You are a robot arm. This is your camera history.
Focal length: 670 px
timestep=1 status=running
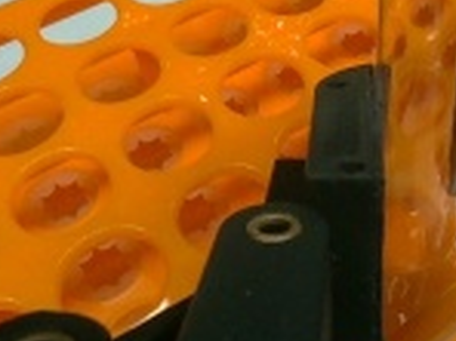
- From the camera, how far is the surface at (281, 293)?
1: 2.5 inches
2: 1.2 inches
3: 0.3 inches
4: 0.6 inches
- 1: 2.5 inches
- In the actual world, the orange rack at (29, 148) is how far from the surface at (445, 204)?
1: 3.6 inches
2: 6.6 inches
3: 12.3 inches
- 1: 3.6 inches
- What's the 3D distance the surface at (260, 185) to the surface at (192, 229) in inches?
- 0.6 inches.
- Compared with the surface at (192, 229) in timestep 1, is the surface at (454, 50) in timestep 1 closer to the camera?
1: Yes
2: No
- 1: Yes
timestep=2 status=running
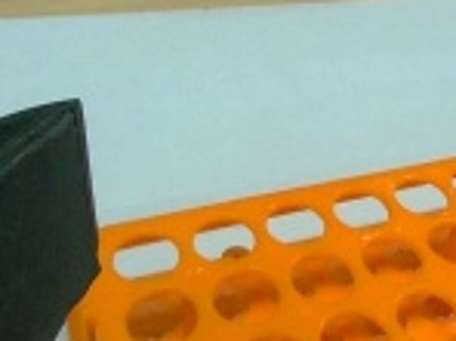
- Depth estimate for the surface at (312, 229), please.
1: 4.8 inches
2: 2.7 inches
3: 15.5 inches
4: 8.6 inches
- 4: 8.6 inches
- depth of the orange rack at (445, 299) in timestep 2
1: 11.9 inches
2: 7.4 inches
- 2: 7.4 inches
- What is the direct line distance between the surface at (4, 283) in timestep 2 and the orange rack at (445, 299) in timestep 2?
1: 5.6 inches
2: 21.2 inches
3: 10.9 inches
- 1: 5.6 inches
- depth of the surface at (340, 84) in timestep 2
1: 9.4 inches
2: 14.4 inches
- 2: 14.4 inches
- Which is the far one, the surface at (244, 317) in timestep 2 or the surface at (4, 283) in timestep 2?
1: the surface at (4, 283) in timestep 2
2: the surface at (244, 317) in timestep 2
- 2: the surface at (244, 317) in timestep 2
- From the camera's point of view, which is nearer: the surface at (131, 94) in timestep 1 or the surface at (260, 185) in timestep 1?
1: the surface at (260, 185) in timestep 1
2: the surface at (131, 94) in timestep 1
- 1: the surface at (260, 185) in timestep 1
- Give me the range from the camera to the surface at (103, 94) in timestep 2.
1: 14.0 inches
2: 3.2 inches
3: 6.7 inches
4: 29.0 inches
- 1: 14.0 inches
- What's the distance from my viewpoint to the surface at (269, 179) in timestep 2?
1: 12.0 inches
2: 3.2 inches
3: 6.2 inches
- 1: 12.0 inches
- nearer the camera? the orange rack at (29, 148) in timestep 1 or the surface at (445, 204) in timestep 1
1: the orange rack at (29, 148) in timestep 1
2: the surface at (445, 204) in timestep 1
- 2: the surface at (445, 204) in timestep 1
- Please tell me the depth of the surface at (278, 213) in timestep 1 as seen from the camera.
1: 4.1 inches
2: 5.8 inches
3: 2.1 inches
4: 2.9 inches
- 4: 2.9 inches
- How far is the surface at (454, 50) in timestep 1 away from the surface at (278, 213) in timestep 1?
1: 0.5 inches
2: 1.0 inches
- 2: 1.0 inches
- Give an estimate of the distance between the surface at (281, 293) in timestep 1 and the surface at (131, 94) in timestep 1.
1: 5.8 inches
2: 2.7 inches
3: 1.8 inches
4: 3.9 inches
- 4: 3.9 inches
